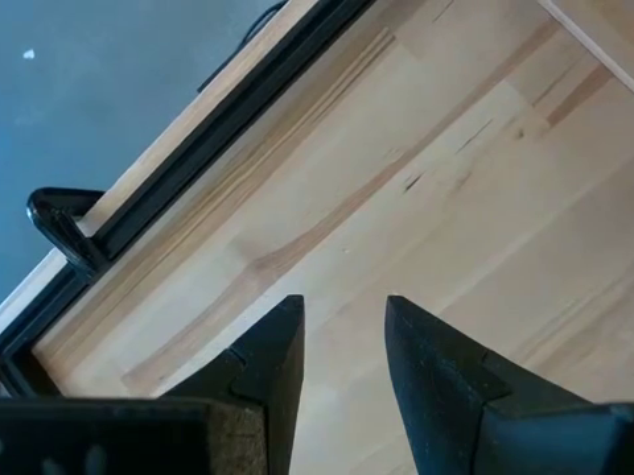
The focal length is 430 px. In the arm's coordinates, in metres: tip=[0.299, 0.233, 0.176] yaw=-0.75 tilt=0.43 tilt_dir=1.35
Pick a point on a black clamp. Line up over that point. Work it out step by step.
Black clamp: at (65, 217)
Where the gripper would land: (388, 275)
Gap right in the picture ≈ -0.233 m
Gap up in the picture ≈ 0.041 m
Picture right, in the arm's axes = (cos(yaw), sin(yaw)) = (cos(-0.75), sin(-0.75)) = (0.732, -0.682)
Picture up, in the arm's axes = (-sin(yaw), cos(yaw)) = (0.682, 0.732)
Move = gap right × picture right + gap up × picture up = -0.233 × (0.732, -0.682) + 0.041 × (0.682, 0.732) = (-0.143, 0.189) m
Target = tip + move = (0.299, 0.233) + (-0.143, 0.189) = (0.156, 0.422) m
Length of the move = √((-0.143)² + 0.189²) = 0.237 m
Lined up to begin with (within 0.02 m)? 0.237 ≥ 0.02, so no
